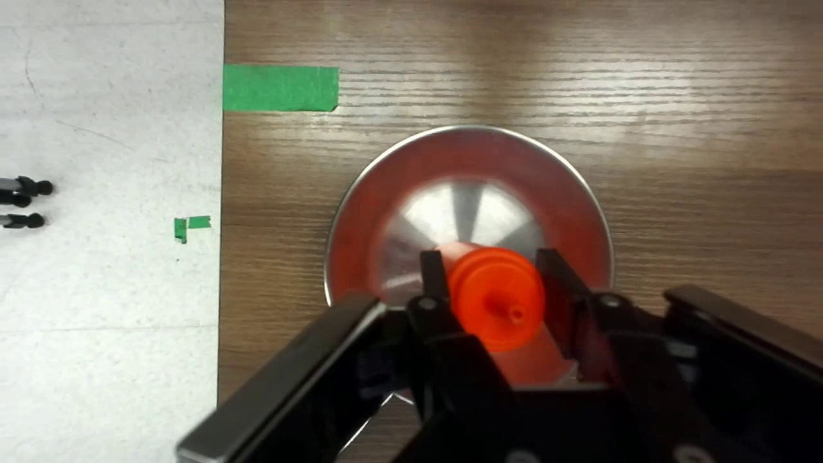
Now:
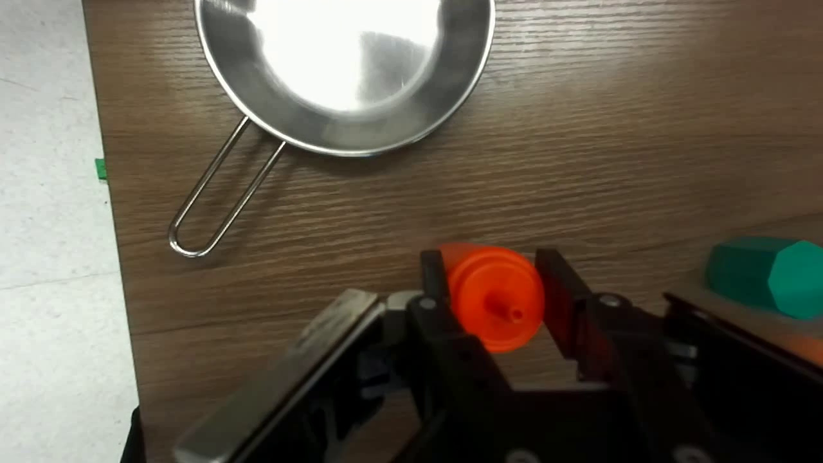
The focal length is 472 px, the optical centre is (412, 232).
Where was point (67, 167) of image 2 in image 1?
[149, 223]
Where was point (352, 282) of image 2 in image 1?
out of view
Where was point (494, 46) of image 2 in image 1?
hidden
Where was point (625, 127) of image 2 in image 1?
hidden
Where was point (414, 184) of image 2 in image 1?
hidden
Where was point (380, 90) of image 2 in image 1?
hidden
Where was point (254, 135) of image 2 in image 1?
hidden
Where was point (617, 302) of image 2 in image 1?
on the gripper
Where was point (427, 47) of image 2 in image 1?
hidden
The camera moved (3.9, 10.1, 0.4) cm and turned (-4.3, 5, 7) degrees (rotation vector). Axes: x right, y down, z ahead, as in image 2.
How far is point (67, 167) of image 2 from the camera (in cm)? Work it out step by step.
In image 1: (149, 223)
Lens distortion: small
Corrected for the turn = (149, 223) rotated by (4.3, -5, -7) degrees = (90, 223)
Shift in y = 223 - 167 = 56 px
Pixels from centre = 223 - 232 = -9 px
Depth = (focal length * move down - pixels from centre * move ahead) / shift = (472 * 10.1 - (-9) * 0.4) / 56 = (4767.2 - (-3.6)) / 56 = 4770.8 / 56 = 85.2 cm
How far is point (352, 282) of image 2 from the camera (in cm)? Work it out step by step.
In image 1: out of view, so can't triangulate
Depth: about 25.6 cm
